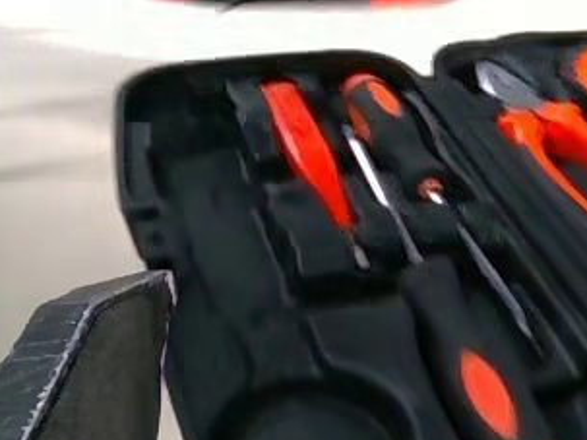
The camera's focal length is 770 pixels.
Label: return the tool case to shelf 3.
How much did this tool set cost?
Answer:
The photo can't show what the tool set cost.
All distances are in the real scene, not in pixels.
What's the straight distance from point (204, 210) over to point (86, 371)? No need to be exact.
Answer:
221 mm
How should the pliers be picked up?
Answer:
Grip them by the handles.
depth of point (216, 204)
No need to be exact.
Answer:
294 mm
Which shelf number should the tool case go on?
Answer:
The tool case should go on shelf 3.
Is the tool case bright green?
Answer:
No, the tool case is black.
